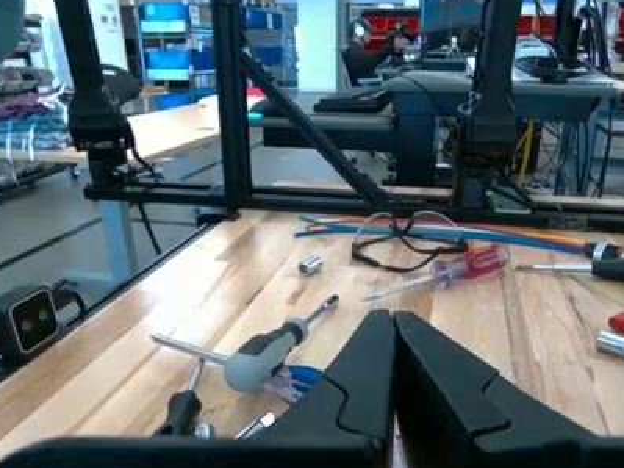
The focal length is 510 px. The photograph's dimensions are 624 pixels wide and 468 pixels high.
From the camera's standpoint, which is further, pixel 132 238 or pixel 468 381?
pixel 132 238

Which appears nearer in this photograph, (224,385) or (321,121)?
(224,385)

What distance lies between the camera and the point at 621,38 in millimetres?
2832

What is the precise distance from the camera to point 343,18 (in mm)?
4294

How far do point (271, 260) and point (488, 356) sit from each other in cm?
29.1

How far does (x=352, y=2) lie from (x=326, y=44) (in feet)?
1.32

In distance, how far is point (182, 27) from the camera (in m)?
4.55

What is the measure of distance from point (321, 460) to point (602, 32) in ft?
5.30

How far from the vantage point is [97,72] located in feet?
2.62

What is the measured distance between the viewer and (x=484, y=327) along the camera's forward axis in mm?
455

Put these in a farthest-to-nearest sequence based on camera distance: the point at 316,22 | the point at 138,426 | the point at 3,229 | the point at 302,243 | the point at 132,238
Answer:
the point at 316,22 > the point at 3,229 > the point at 132,238 > the point at 302,243 > the point at 138,426

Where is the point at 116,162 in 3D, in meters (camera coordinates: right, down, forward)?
(-0.323, -0.119, 0.870)

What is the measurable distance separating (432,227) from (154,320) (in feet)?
1.28

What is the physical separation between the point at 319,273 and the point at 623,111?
9.671ft

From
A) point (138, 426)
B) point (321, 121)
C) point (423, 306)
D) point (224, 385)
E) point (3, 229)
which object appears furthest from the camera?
point (3, 229)

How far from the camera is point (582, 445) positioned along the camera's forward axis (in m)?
0.04

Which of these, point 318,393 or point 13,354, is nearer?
point 318,393

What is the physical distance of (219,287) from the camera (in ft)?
1.81

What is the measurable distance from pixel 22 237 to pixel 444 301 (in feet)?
10.38

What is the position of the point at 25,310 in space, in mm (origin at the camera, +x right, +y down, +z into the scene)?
(-230, 62, 421)

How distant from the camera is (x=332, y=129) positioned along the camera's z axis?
1.14 metres

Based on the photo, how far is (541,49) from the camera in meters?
1.29

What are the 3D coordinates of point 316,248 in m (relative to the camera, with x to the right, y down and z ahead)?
(0.007, 0.018, 0.651)
